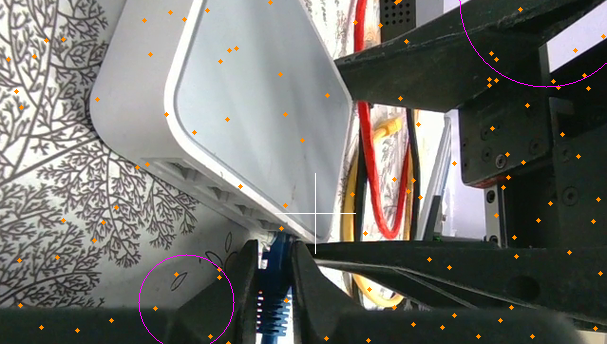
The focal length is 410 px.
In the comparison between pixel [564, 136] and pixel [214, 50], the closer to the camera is pixel [214, 50].
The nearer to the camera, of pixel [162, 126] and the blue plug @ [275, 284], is pixel [162, 126].
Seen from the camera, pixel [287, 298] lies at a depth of 13.7 cm.
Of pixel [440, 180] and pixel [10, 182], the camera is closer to pixel [10, 182].
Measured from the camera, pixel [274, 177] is 11.7 cm away.
